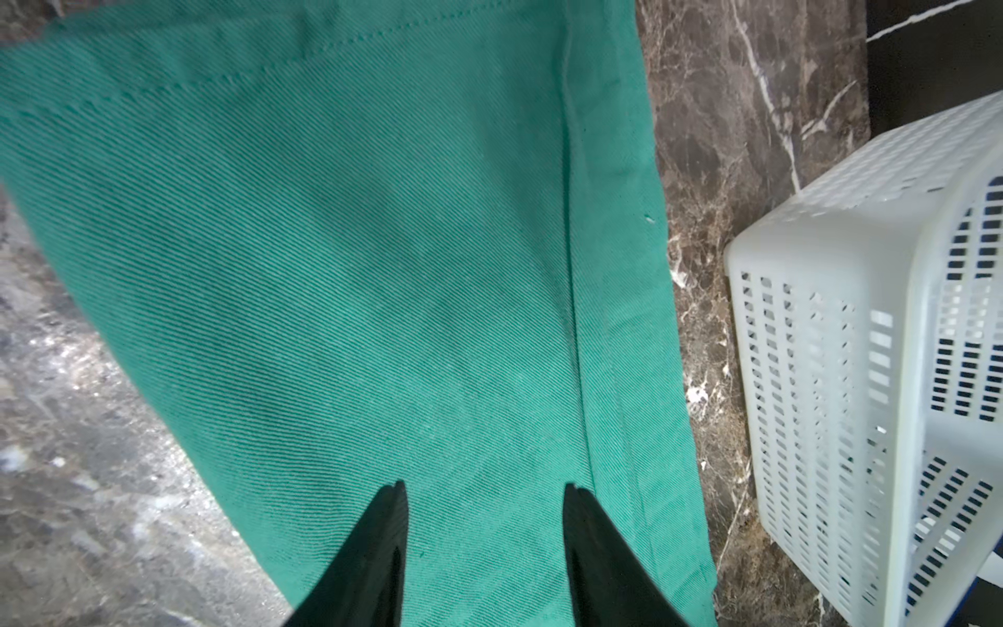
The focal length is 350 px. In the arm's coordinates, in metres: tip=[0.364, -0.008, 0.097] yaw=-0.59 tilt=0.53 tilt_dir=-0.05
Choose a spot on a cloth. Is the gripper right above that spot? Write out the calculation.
Cloth: at (342, 203)
Where the gripper would land: (426, 399)
Gap right in the picture ~ -0.027 m
Gap up in the picture ~ 0.077 m
Picture right, in the arm's axes = (cos(yaw), sin(yaw)) = (cos(-0.59), sin(-0.59)) = (0.831, -0.556)
Picture up, in the arm's axes = (-sin(yaw), cos(yaw)) = (0.556, 0.831)
Move = gap right * picture right + gap up * picture up = -0.027 * (0.831, -0.556) + 0.077 * (0.556, 0.831) = (0.020, 0.079) m
Target = tip + move = (0.364, -0.008) + (0.020, 0.079) = (0.384, 0.071) m
Length of the move = sqrt(0.020**2 + 0.079**2) = 0.081 m
Lined up (within 0.02 m)? 0.081 >= 0.02, so no
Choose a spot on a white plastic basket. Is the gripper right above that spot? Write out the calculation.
White plastic basket: at (865, 275)
Where the gripper would land: (426, 399)
Gap right in the picture ~ 0.183 m
Gap up in the picture ~ 0.048 m
Picture right, in the arm's axes = (cos(yaw), sin(yaw)) = (cos(-0.59), sin(-0.59)) = (0.831, -0.556)
Picture up, in the arm's axes = (-sin(yaw), cos(yaw)) = (0.556, 0.831)
Move = gap right * picture right + gap up * picture up = 0.183 * (0.831, -0.556) + 0.048 * (0.556, 0.831) = (0.179, -0.062) m
Target = tip + move = (0.364, -0.008) + (0.179, -0.062) = (0.543, -0.070) m
Length of the move = sqrt(0.179**2 + (-0.062)**2) = 0.189 m
Lined up (within 0.02 m)? 0.189 >= 0.02, so no
